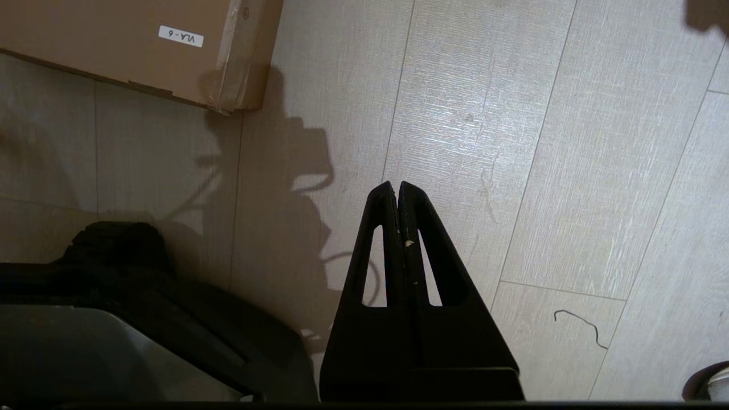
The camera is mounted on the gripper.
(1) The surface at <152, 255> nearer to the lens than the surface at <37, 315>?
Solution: nope
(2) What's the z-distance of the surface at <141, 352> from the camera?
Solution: Somewhere near 12.0 in.
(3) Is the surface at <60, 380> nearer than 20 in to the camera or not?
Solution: yep
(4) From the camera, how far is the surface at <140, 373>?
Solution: Somewhere near 12.2 in.
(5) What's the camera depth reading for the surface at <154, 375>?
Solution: It's 12.3 in away.
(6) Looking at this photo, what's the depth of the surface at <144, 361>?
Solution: Looks like 12.1 in.
